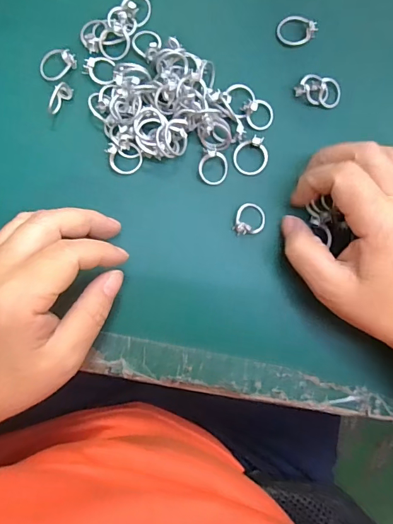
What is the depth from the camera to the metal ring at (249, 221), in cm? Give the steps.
Edges: (233, 220), (265, 219)
Real size across the view ≈ 2.1 cm
Size in pixels = √((265 - 233)² + (220 - 219)²) = 32 px
Focal length ≈ 420 px
Depth = focal length × real size / size in pixels = 420 × 2.1 / 32 = 27.6 cm
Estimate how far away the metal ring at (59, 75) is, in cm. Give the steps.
Edges: (39, 66), (77, 66)
Real size across the view ≈ 2.5 cm
Size in pixels = 77 - 39 = 38 px
Depth = focal length × real size / size in pixels = 420 × 2.5 / 38 = 27.6 cm
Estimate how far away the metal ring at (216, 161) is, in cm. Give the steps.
Edges: (213, 150), (213, 186)
Real size across the view ≈ 2.4 cm
Size in pixels = 186 - 150 = 36 px
Depth = focal length × real size / size in pixels = 420 × 2.4 / 36 = 28.0 cm
